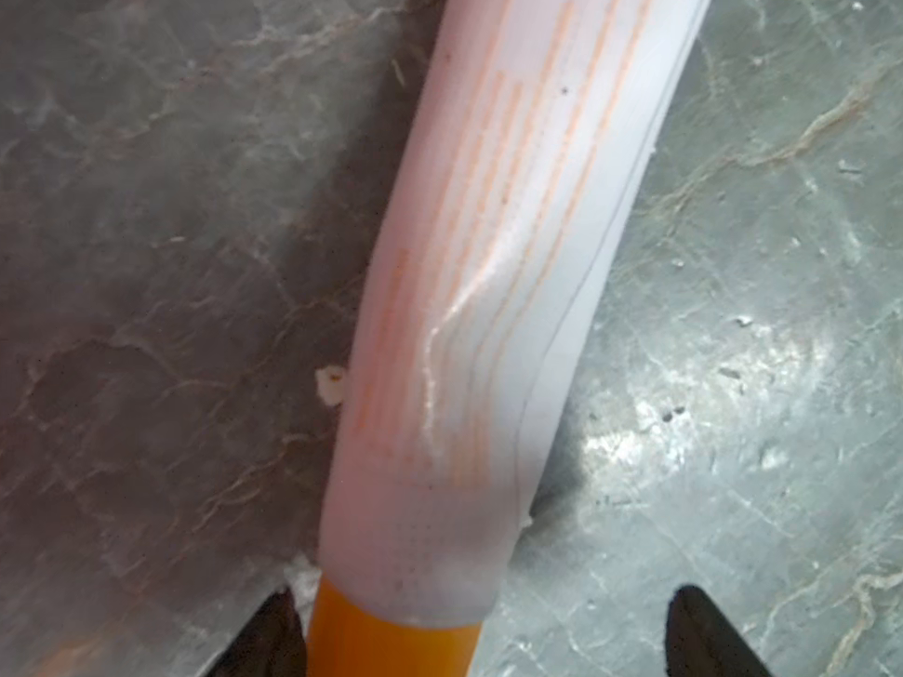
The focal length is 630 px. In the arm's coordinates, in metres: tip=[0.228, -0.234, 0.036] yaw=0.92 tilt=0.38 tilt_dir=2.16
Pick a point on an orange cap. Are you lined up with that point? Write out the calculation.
Orange cap: at (383, 671)
Going straight down, the gripper lands at: (481, 595)
Offset right in the picture ≈ -0.015 m
Offset up in the picture ≈ -0.008 m
Picture right, in the arm's axes = (cos(yaw), sin(yaw)) = (cos(0.92), sin(0.92)) = (0.606, 0.796)
Picture up, in the arm's axes = (-sin(yaw), cos(yaw)) = (-0.796, 0.606)
Move = offset right × picture right + offset up × picture up = -0.015 × (0.606, 0.796) + (-0.008) × (-0.796, 0.606) = (-0.003, -0.017) m
New position = tip + move = (0.228, -0.234) + (-0.003, -0.017) = (0.225, -0.251) m
Length of the move = √((-0.003)² + (-0.017)²) = 0.017 m
Lined up (within 0.02 m)? 0.017 < 0.02, so yes
